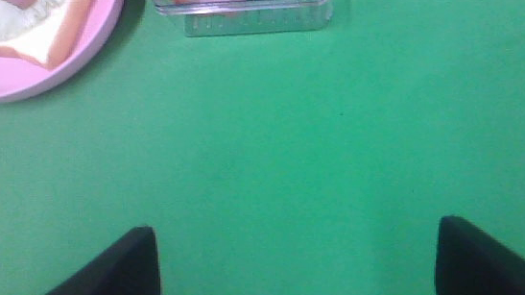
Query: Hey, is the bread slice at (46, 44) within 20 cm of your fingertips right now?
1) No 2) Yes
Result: 1
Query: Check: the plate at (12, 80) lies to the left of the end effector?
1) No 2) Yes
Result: 2
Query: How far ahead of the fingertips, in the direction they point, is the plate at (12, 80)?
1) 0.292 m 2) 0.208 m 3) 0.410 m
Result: 1
